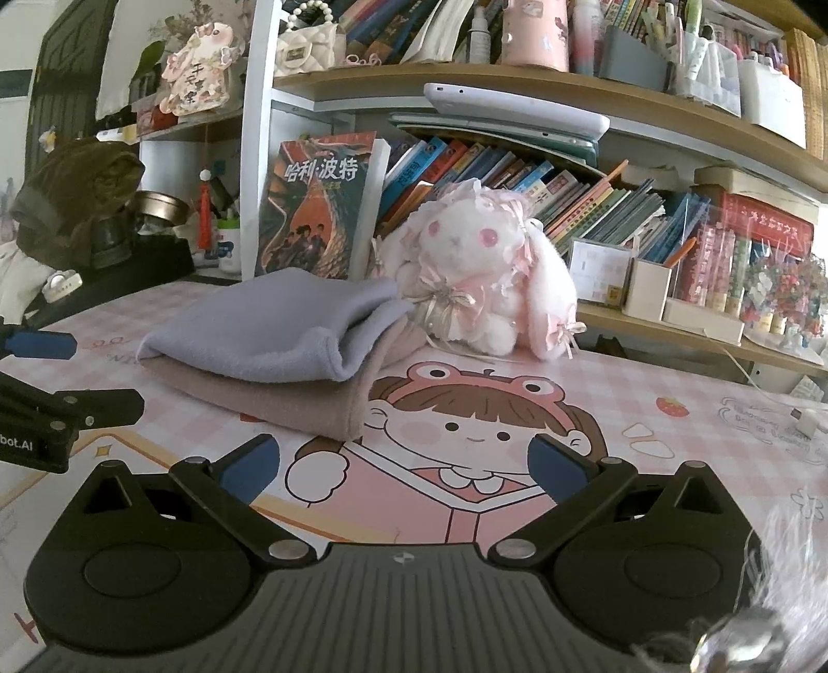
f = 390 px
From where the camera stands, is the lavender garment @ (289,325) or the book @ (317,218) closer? lavender garment
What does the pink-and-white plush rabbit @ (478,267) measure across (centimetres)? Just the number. 16.1
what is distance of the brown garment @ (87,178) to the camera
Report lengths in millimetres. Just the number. 481
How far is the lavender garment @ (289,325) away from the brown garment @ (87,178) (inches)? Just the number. 23.7
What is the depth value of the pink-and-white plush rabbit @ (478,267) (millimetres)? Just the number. 372
